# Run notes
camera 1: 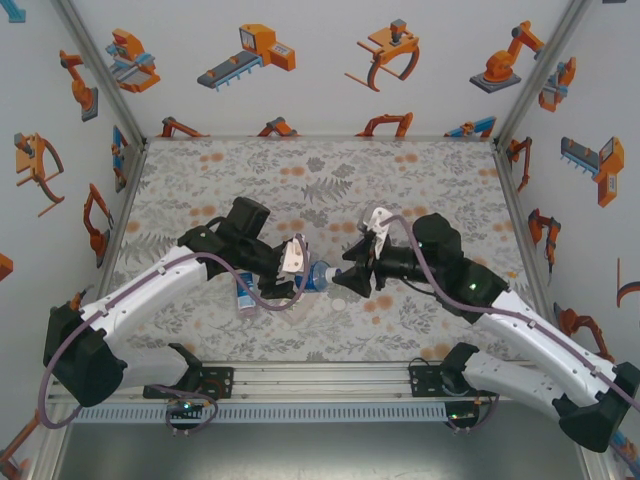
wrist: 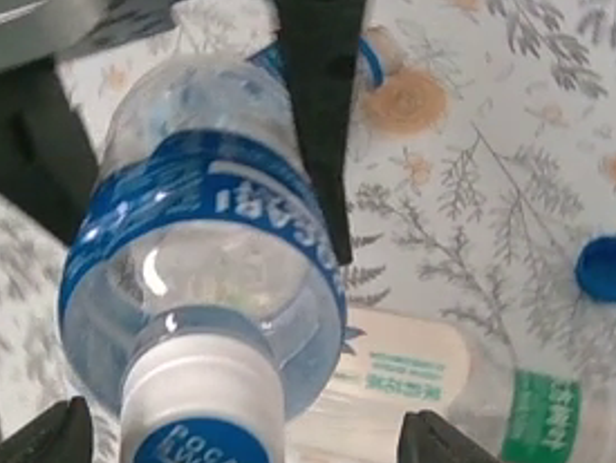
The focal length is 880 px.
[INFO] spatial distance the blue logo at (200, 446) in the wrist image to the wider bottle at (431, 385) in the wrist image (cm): 21.2
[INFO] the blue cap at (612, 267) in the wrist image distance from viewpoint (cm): 42.6
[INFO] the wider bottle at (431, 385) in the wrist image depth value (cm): 34.8
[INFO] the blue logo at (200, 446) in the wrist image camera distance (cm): 14.8
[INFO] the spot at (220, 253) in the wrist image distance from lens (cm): 17.6
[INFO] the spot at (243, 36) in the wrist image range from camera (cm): 52.0
